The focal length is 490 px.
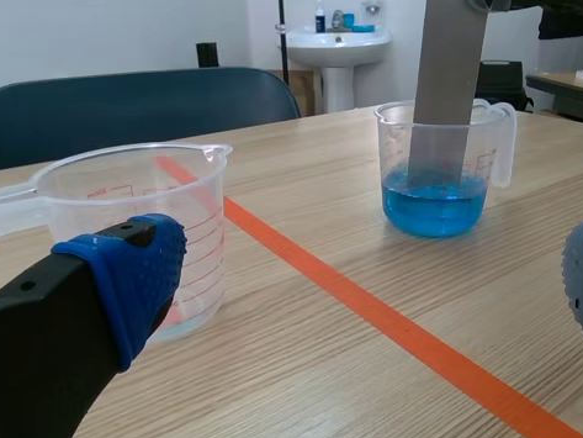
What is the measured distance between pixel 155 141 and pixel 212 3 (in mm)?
1279

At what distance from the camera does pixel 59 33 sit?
5.242 ft

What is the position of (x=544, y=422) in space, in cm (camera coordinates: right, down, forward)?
(10.5, 8.5, 19.0)

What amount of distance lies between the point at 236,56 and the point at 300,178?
1524mm

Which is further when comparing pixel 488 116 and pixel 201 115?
pixel 201 115

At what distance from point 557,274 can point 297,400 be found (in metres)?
0.193

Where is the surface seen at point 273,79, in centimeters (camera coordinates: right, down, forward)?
(-2.8, -21.8, 77.7)

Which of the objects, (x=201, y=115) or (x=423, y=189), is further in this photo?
(x=201, y=115)

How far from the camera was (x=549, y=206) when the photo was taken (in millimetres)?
400

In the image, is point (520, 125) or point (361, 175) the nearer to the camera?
point (361, 175)

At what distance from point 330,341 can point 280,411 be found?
53mm

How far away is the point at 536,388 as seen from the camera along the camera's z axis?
20.7 centimetres

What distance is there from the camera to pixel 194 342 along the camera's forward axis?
254mm

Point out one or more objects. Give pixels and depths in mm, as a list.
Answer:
- washbasin (337, 49): 1854 mm

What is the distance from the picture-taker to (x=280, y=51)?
75.33 inches

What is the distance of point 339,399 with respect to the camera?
0.210 meters

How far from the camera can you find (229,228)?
385mm

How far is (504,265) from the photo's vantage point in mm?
312
